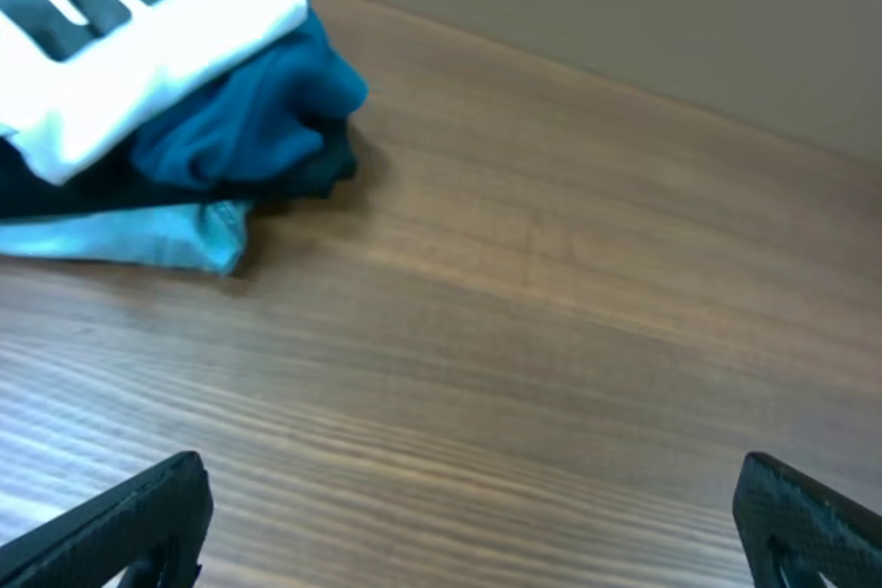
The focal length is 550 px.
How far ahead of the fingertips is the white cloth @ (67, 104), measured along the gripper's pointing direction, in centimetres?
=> 20.3 cm.
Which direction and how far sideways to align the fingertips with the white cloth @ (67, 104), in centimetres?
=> Left by 19.9 cm.
